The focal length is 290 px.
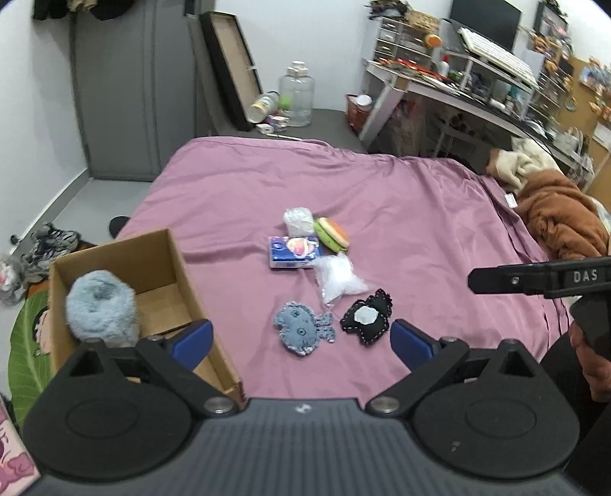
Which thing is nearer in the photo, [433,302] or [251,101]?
[433,302]

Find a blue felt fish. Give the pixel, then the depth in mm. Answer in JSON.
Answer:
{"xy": [300, 332], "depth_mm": 318}

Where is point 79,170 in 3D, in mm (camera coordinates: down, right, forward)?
(-470, -1243, 1178)

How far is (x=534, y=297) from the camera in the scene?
40.1cm

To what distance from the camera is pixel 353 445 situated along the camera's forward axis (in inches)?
1.79

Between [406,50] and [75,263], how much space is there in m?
1.099

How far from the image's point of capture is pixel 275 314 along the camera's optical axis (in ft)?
1.152

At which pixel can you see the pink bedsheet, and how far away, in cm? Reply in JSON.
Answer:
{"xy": [401, 214], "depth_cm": 53.4}

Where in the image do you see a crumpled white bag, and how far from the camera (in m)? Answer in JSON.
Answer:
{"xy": [299, 221], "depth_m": 0.424}

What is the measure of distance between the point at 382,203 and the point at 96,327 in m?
0.518

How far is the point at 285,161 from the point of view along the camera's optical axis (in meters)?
0.601

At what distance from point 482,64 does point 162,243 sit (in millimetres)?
1085

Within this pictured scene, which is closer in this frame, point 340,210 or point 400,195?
point 340,210

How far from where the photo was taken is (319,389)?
0.944 ft

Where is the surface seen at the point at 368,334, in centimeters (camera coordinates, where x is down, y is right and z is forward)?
(9.6, 8.0, 32.6)

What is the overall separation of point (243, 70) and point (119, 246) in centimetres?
93.2

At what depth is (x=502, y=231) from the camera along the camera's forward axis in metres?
0.550

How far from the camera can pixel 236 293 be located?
36.7 cm

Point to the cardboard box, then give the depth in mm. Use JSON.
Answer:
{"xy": [153, 260], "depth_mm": 312}

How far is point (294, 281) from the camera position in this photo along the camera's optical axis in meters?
0.392

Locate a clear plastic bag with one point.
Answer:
(338, 278)

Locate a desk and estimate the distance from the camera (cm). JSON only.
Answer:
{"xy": [458, 95], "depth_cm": 61.0}

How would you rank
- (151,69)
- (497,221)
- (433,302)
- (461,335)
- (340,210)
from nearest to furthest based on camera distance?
(461,335) → (433,302) → (340,210) → (497,221) → (151,69)
